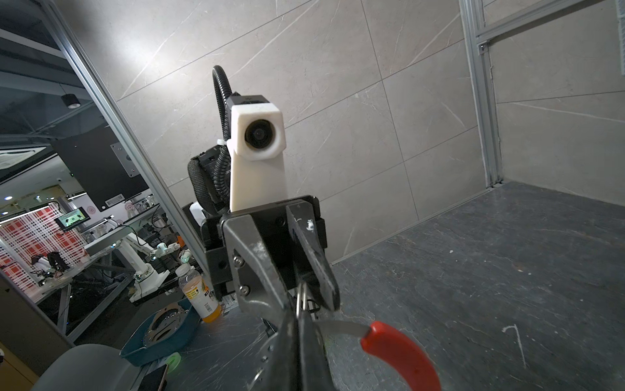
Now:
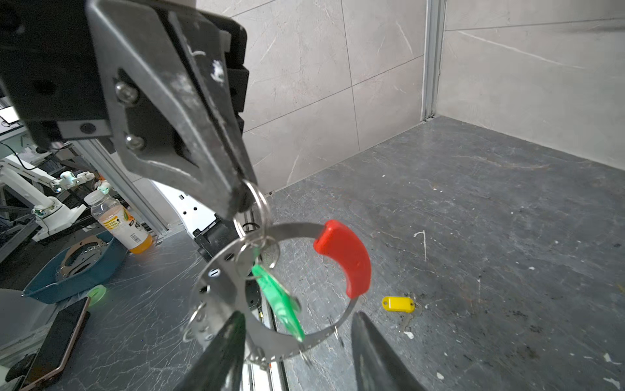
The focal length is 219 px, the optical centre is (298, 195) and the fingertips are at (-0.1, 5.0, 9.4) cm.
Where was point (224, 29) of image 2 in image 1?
[309, 202]
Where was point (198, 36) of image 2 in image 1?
[299, 211]
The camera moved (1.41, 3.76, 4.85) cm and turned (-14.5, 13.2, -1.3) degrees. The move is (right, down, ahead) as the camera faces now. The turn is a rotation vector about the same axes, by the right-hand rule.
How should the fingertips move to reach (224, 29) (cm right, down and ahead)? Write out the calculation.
Same point in image 1: (309, 202)
Lens distortion: small, but non-square pixels can throw off triangulation
Depth ≈ 12.3 cm
Right of the camera ≈ -4.1 cm
Down from the camera ≈ -8.7 cm
From the fingertips = (right, down, depth) - fingertips = (-4.1, -8.7, 12.3) - (-0.1, 5.0, 9.4) = (-4.0, -13.7, 2.9) cm
Between the fingers? no
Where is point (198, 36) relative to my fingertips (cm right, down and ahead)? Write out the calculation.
Same point in image 1: (299, 211)
Lens distortion: small, but non-square pixels can throw off triangulation
Depth ≈ 8.8 cm
Right of the camera ≈ -4.0 cm
Down from the camera ≈ -5.9 cm
From the fingertips = (right, down, depth) - fingertips = (-4.0, -5.9, 8.8) - (-0.1, 5.0, 9.4) = (-3.9, -10.9, -0.6) cm
Between the fingers? no
